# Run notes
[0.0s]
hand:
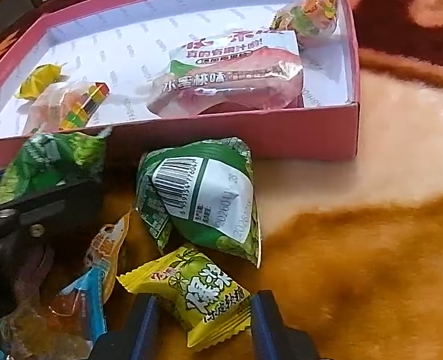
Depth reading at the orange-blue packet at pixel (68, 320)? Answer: 11.6 cm
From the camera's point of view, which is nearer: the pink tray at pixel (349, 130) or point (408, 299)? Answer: point (408, 299)
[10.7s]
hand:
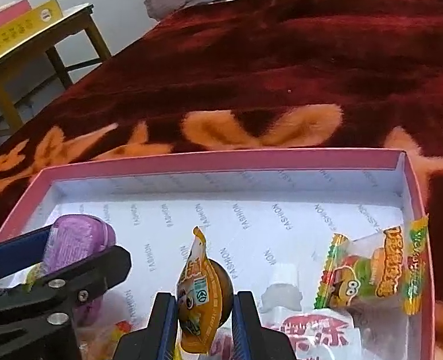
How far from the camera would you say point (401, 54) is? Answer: 37.4 cm
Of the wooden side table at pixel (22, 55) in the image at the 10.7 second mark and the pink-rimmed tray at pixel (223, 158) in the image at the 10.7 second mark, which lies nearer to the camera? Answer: the pink-rimmed tray
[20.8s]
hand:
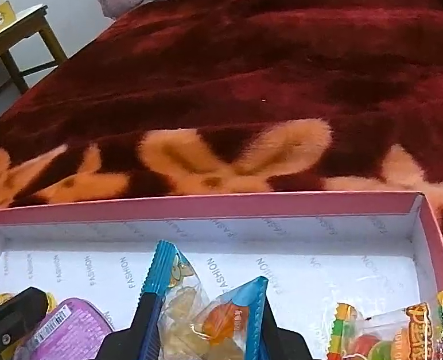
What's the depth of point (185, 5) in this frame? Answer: 64.9 cm
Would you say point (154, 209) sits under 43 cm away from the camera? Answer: yes
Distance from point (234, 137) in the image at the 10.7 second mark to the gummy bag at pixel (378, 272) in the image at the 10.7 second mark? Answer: 18.0 cm
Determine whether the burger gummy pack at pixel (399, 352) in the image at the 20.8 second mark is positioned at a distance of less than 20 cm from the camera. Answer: yes
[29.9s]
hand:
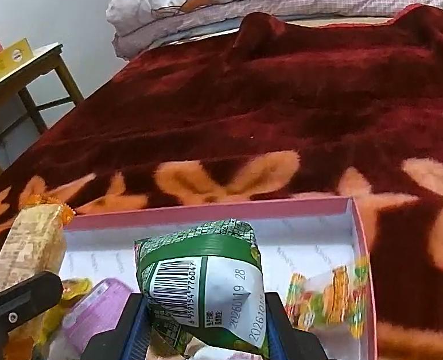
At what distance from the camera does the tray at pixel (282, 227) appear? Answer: 24.6 cm
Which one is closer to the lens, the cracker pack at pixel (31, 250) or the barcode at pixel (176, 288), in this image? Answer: the barcode
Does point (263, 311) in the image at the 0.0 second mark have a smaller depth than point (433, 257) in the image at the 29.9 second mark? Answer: yes
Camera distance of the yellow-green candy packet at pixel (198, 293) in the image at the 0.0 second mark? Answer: 11.2 cm
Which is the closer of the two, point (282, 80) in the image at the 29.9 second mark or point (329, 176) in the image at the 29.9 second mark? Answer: point (329, 176) in the image at the 29.9 second mark
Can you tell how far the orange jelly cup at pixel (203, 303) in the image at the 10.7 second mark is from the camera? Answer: 10.8 cm
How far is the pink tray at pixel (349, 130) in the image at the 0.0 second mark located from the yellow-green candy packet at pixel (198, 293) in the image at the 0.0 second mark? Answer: 8.5 cm
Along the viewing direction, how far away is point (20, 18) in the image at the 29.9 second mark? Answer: 149.2 cm
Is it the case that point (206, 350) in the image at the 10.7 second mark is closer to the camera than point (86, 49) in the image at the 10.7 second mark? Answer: yes
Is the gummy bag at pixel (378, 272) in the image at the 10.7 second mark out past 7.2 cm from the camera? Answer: yes
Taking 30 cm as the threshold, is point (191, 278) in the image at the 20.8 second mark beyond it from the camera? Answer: no
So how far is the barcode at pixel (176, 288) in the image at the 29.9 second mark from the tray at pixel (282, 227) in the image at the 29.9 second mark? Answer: 15.3 cm
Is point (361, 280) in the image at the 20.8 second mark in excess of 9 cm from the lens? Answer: yes
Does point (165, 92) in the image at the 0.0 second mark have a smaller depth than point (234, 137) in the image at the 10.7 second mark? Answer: yes
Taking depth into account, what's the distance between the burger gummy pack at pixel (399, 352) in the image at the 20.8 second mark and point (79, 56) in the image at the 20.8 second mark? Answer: 69.9 cm
